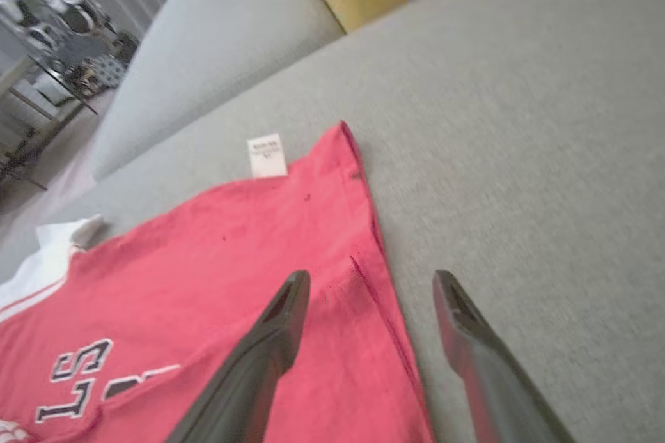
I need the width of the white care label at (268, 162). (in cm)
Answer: 2.7
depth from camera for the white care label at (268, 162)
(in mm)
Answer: 251
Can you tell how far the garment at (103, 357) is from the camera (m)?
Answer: 0.234
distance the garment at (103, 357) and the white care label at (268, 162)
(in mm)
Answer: 195
